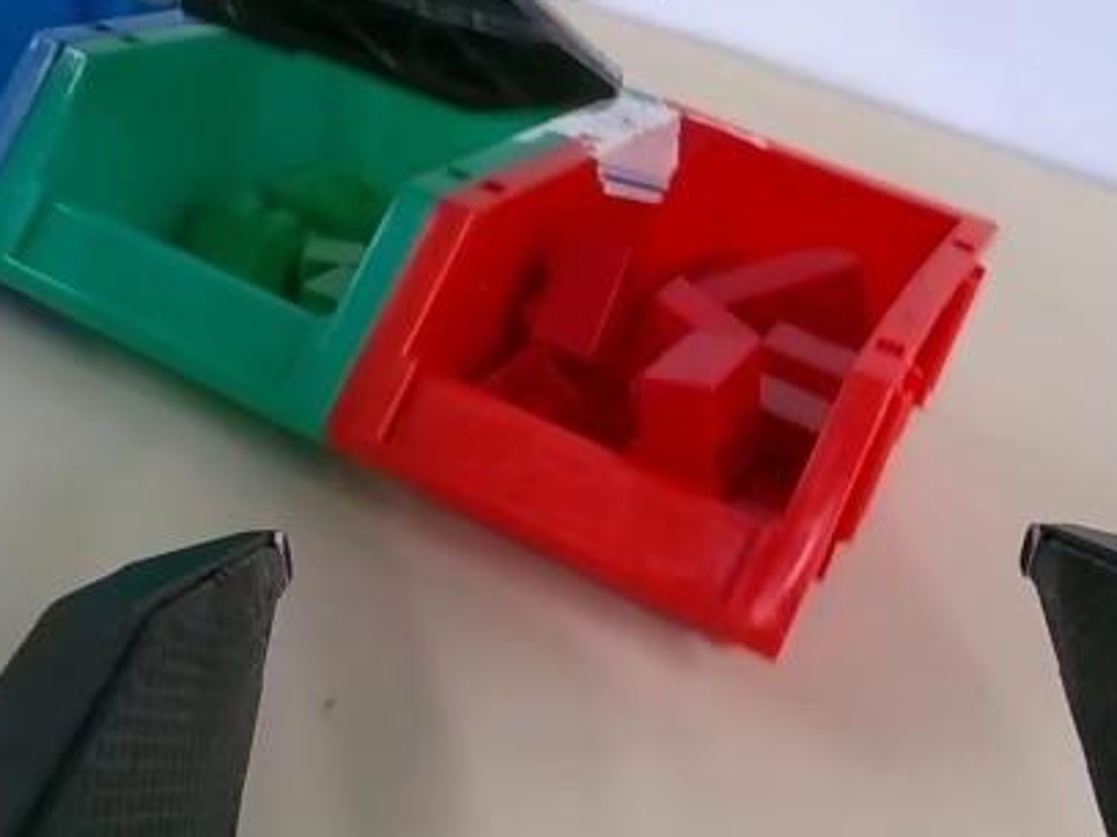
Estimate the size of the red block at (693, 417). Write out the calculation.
Real size ≈ 3.9 cm
Opposite edges: (687, 481), (702, 334)
Size in the image = √((702 − 687)² + (481 − 334)²) = 148 px
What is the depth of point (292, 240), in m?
0.330
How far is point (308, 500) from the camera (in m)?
0.277
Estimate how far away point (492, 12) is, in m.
0.218
